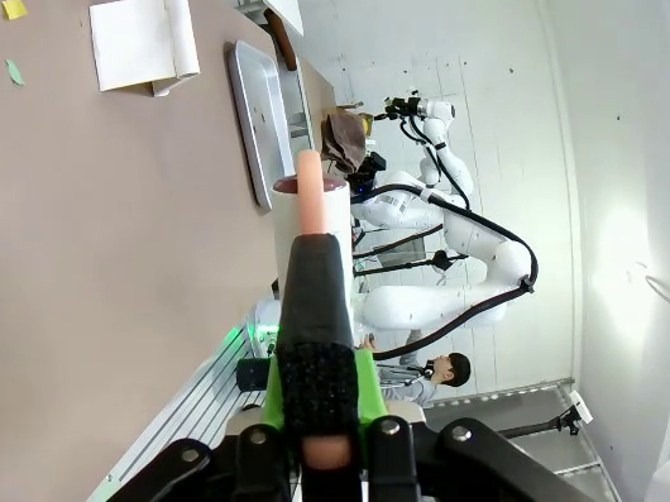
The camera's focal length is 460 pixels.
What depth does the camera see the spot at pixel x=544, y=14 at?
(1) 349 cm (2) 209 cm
1
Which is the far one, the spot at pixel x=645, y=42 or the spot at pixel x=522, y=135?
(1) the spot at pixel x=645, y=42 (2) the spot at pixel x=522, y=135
2
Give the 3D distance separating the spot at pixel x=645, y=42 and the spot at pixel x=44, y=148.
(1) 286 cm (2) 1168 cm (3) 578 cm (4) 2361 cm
1
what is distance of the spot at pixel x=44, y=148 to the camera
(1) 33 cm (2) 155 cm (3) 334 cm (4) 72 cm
1
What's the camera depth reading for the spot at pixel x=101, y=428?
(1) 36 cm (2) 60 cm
1
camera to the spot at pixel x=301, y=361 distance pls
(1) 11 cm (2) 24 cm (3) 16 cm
1
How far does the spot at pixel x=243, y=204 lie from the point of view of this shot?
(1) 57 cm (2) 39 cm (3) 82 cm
3
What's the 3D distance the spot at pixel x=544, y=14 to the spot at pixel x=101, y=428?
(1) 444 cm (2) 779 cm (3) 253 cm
1
